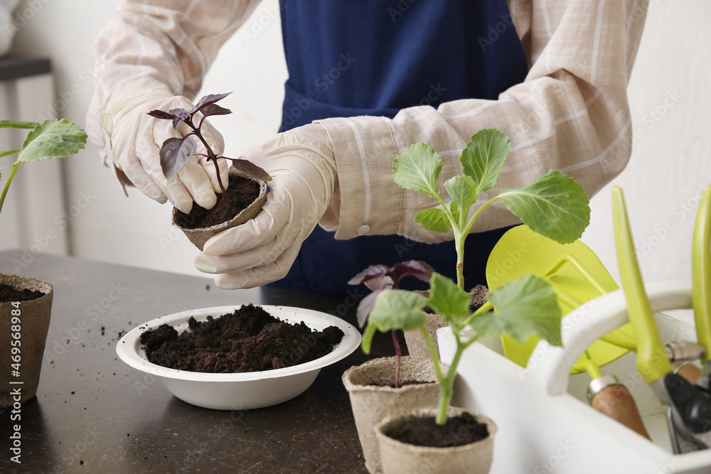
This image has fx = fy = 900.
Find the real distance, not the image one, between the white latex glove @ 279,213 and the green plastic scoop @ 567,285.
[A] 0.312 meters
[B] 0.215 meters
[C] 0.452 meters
[B]
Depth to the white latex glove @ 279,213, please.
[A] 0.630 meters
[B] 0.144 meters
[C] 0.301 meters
[A]
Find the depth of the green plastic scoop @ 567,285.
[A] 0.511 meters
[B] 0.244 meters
[A]
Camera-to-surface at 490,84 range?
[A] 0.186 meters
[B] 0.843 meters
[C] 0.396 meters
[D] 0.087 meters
[B]
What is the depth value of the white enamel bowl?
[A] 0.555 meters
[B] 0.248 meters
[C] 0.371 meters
[A]
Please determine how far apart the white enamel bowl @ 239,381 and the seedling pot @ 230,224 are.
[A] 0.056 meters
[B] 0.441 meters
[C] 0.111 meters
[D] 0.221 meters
[C]
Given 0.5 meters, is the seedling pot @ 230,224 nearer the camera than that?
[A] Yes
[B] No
[B]
